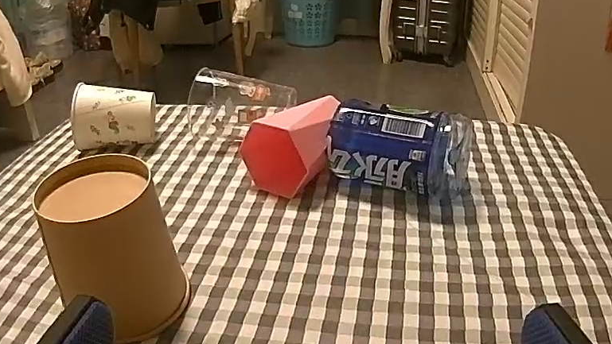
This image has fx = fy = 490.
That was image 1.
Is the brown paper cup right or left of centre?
Left
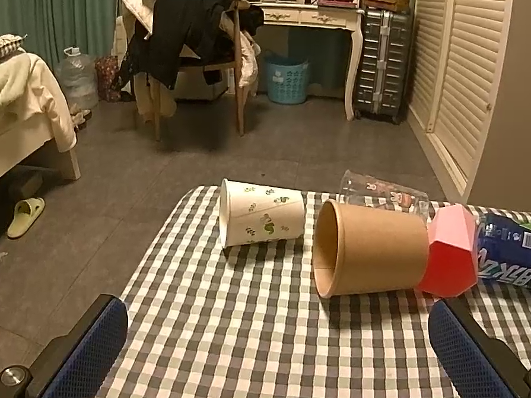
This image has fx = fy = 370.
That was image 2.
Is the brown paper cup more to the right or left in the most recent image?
Right
